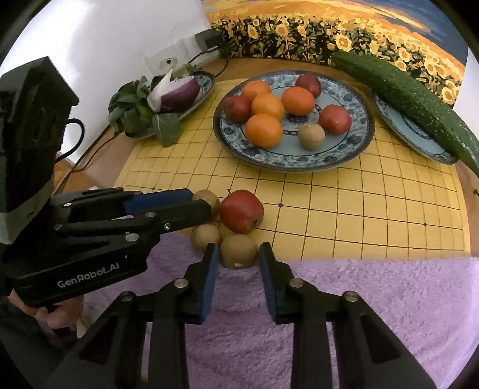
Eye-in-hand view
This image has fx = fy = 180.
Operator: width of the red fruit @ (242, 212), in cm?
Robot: 2.9 cm
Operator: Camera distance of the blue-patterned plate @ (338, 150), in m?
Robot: 0.144 m
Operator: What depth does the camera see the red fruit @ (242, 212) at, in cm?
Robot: 12.2 cm
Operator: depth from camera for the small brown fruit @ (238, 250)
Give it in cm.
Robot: 11.6 cm
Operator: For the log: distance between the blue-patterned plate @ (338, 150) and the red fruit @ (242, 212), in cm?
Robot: 10.4 cm
